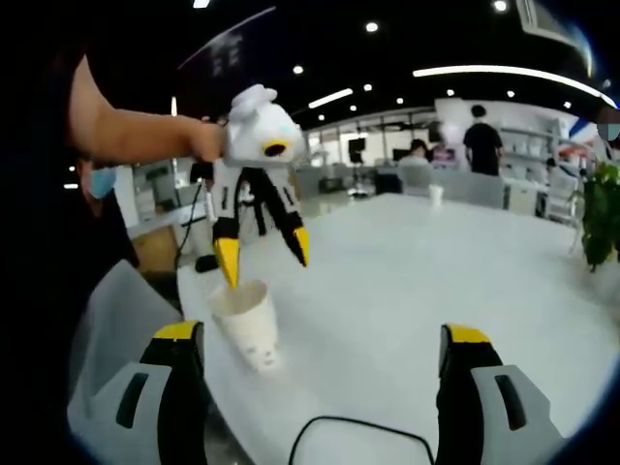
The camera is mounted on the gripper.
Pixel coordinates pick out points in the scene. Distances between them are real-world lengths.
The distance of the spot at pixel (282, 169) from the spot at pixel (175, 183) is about six hundred eight centimetres.
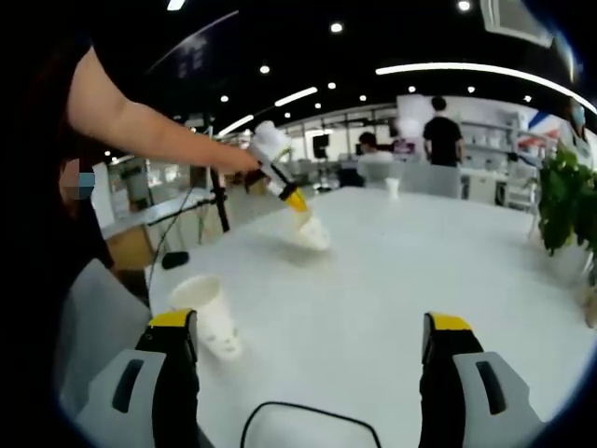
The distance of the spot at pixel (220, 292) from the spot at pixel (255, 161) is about twenty-six centimetres.
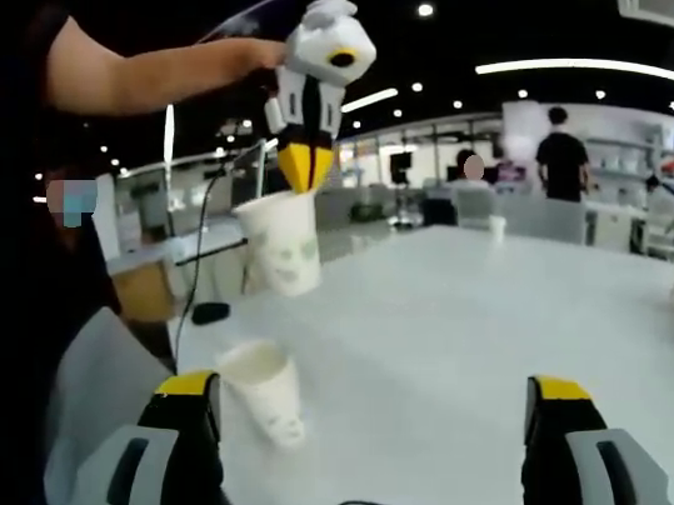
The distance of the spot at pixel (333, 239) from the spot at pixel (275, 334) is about four hundred twenty-nine centimetres.
